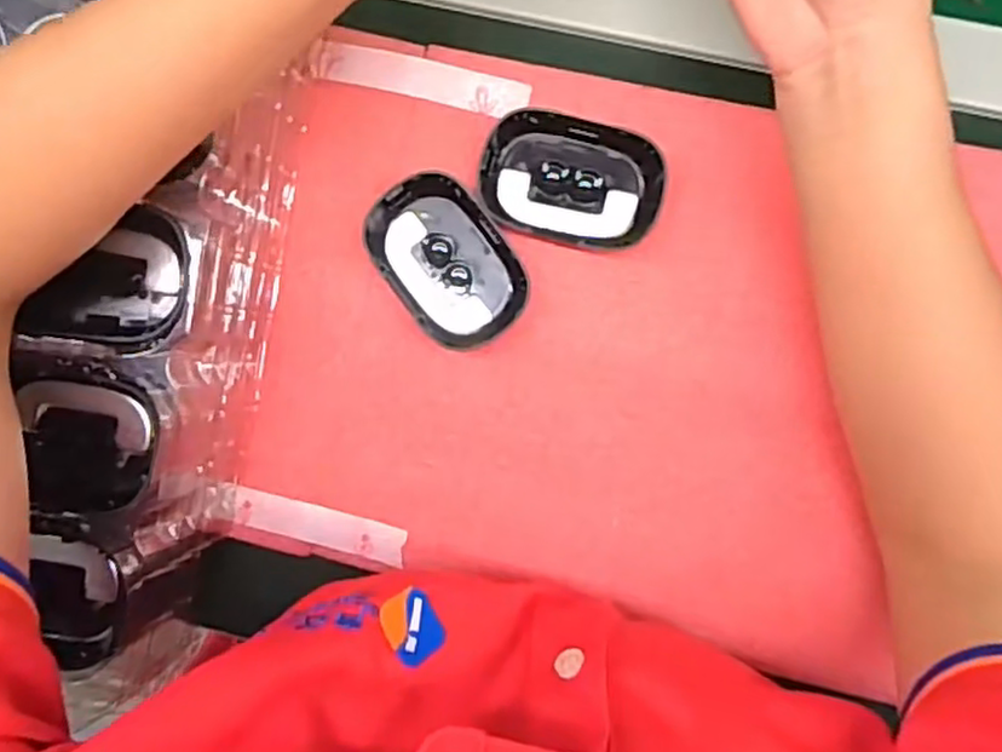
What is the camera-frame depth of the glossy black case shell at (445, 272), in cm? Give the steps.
Opposite edges: (389, 188), (499, 334)
Actual span across the line of sight ~ 9.2 cm
Apparent span = sqrt((499 - 389)**2 + (334 - 188)**2) = 183 px
Focal length ~ 820 px
Distance = focal length * actual span / apparent span = 820 * 9.2 / 183 = 41.2 cm
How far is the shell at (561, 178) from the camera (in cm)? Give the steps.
Opposite edges: (482, 156), (661, 202)
Actual span across the line of sight ~ 9.1 cm
Apparent span = sqrt((661 - 482)**2 + (202 - 156)**2) = 185 px
Distance = focal length * actual span / apparent span = 820 * 9.1 / 185 = 40.3 cm
